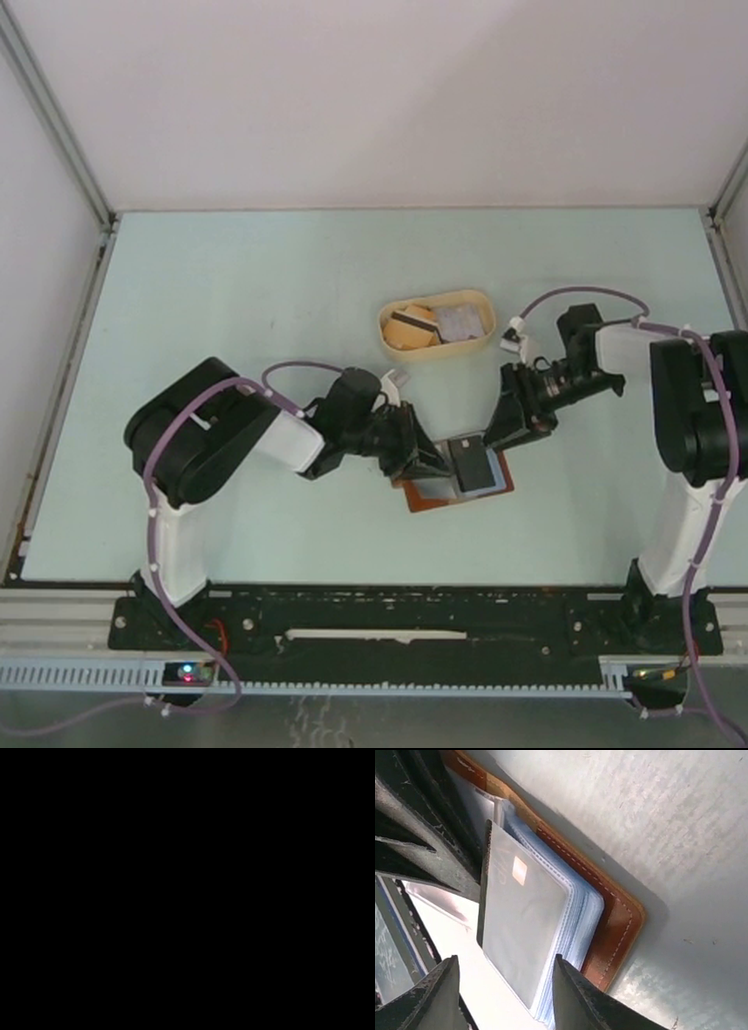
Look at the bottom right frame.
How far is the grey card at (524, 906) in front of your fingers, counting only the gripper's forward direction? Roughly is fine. 27 millimetres
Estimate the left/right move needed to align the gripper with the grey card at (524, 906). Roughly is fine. right 8 millimetres
